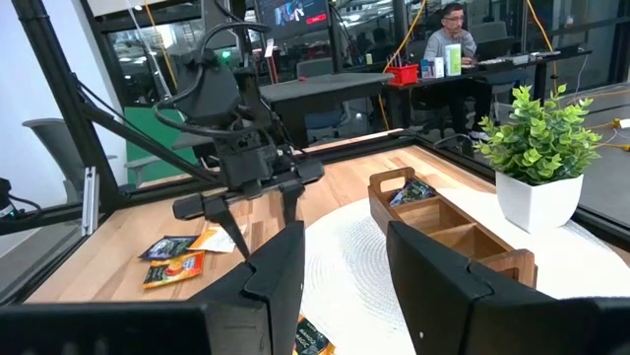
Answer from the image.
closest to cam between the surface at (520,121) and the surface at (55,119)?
The surface at (520,121) is closest.
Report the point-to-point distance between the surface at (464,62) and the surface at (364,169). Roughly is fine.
Estimated: 2.1 m.
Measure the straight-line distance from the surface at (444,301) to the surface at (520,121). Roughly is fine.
That's roughly 0.4 m.
